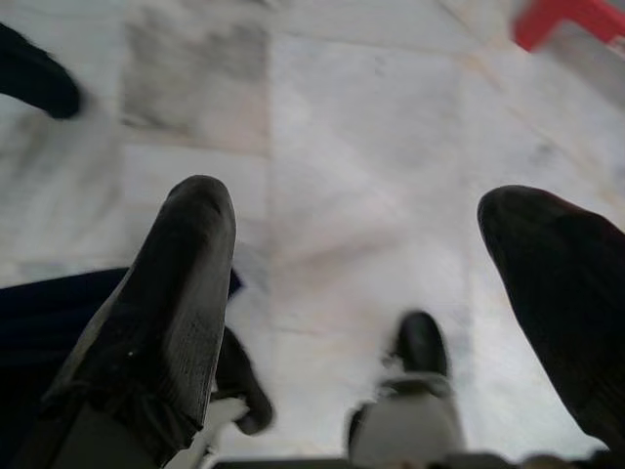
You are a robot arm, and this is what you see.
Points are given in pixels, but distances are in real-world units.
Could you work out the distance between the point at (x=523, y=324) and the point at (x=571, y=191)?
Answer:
~60.5 centimetres.
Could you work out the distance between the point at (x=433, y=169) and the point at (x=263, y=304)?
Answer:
~35.0 centimetres.
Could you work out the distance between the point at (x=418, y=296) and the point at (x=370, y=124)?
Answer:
~28.6 centimetres.
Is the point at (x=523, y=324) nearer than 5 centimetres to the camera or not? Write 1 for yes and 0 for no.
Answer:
0
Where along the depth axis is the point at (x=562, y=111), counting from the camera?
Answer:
~59.3 centimetres.
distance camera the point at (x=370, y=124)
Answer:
~64.2 centimetres.
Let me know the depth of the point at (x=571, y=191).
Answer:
~58.4 centimetres.
